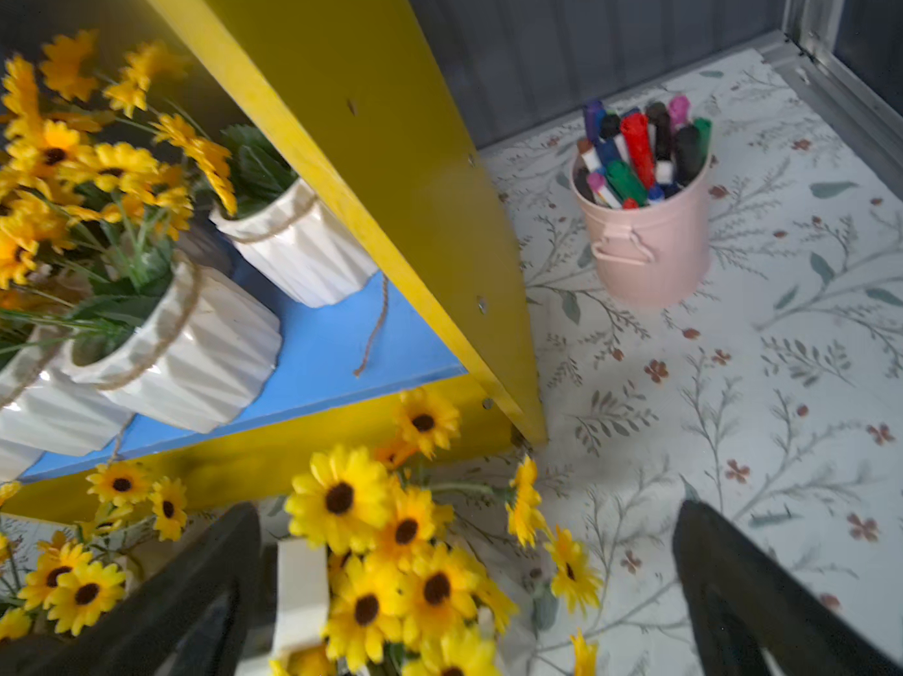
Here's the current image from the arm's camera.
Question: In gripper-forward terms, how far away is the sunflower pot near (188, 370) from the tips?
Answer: About 139 mm.

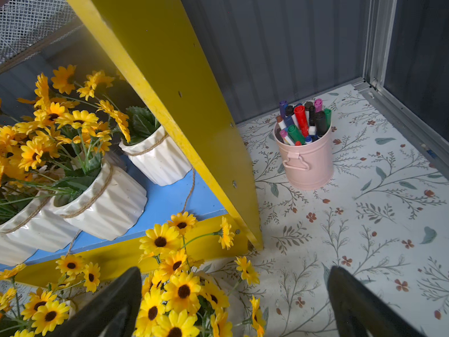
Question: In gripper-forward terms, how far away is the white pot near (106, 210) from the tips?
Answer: About 139 mm.

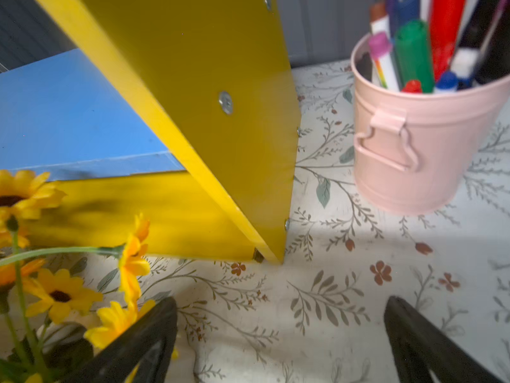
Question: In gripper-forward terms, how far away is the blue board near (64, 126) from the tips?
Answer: About 94 mm.

